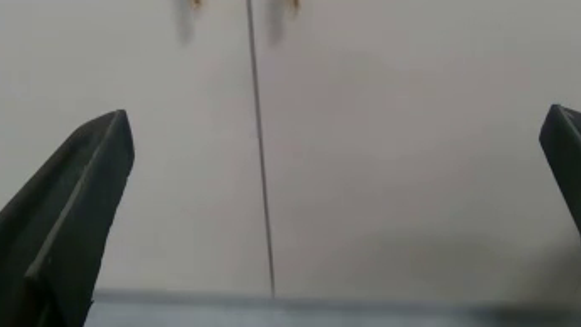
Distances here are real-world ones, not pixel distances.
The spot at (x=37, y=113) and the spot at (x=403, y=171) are 37.4 cm apart.
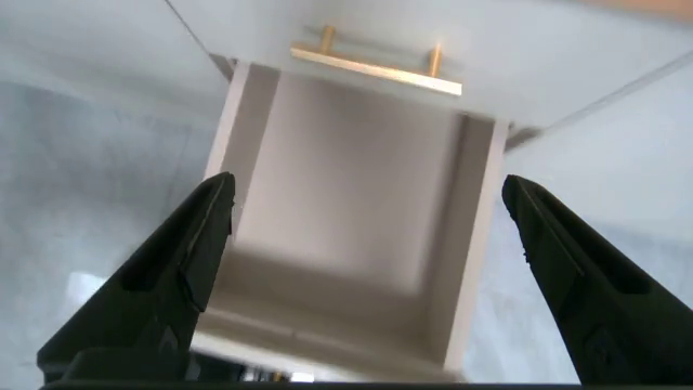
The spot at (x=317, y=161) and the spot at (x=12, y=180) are 93.3 cm apart.
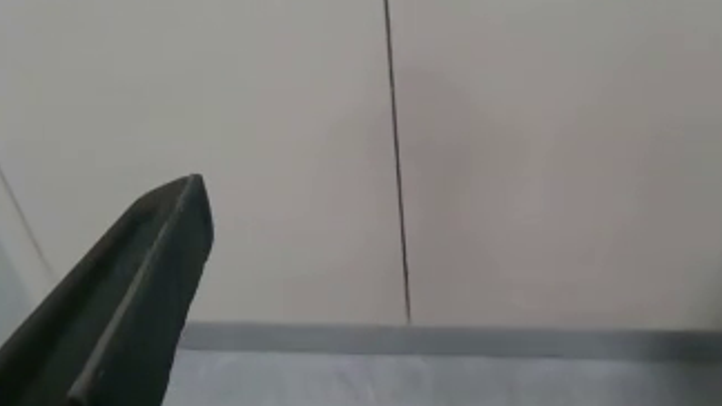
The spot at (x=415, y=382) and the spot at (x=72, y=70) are 50.4 cm apart.
